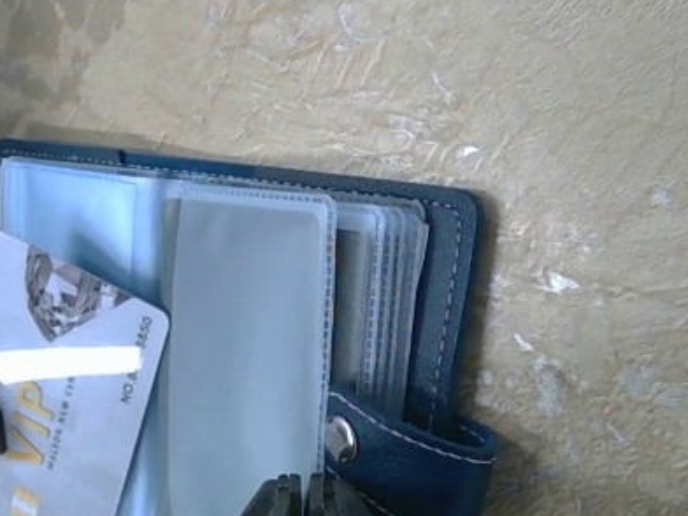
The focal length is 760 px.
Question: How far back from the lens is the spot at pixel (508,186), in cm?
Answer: 14.1 centimeters.

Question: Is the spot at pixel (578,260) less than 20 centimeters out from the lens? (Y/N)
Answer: Y.

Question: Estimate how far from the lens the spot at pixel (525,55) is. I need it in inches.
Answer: 5.5 inches.

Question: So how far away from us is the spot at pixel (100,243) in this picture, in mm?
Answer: 195 millimeters.

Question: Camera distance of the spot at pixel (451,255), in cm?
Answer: 14.3 centimeters.

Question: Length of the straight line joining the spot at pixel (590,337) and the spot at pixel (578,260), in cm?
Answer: 1.4 centimeters.

